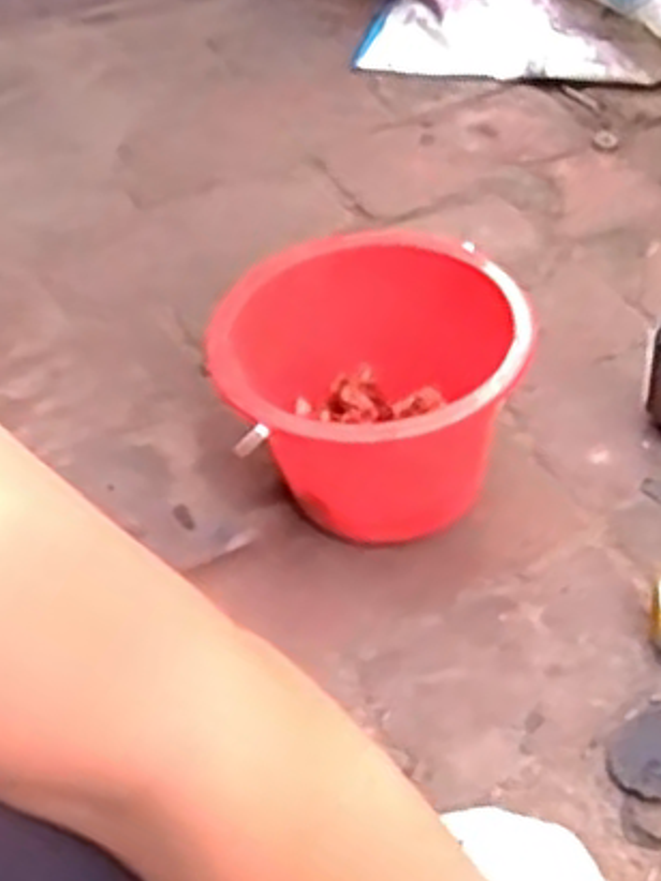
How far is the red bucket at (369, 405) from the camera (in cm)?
77.9
